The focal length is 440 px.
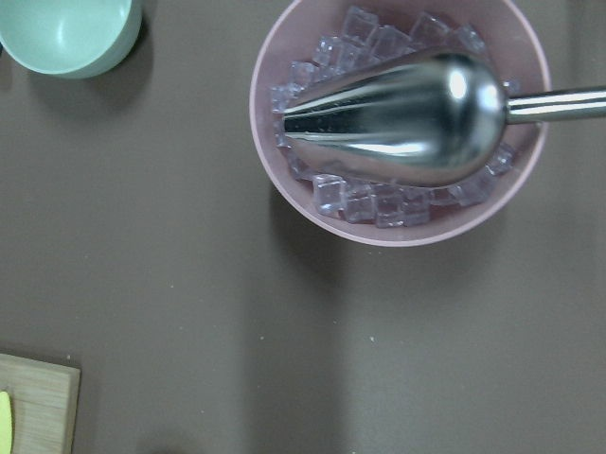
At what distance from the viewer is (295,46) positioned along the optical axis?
334 millimetres

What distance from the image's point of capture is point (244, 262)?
0.401 m

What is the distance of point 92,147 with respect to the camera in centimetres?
42.9

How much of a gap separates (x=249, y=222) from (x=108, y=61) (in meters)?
0.191

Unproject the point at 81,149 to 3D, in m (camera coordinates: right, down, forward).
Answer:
(-0.219, -0.075, 0.431)

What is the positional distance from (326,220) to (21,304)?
0.328 m

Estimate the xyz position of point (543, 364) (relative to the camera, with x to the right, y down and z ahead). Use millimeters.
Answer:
(198, 115, 361)

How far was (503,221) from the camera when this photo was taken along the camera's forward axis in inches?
14.64

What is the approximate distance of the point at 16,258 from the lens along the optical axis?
1.424 feet

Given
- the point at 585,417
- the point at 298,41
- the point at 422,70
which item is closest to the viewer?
the point at 422,70

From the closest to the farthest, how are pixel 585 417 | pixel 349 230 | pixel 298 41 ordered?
pixel 349 230 < pixel 298 41 < pixel 585 417

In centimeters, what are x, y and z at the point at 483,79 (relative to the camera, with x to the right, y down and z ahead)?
(11.1, -9.0, 27.1)

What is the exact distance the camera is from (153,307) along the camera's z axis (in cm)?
41.1

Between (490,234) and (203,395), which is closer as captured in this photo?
(490,234)

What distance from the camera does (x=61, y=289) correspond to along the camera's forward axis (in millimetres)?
425

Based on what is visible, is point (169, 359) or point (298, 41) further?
point (169, 359)

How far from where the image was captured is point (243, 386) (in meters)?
0.395

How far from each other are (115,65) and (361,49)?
0.232m

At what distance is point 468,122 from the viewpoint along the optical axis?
273 mm

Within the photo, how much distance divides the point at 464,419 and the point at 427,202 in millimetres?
188

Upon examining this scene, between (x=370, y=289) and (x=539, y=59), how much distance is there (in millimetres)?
215

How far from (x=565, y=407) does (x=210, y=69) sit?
16.86 inches

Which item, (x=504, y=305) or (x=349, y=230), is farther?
(x=504, y=305)
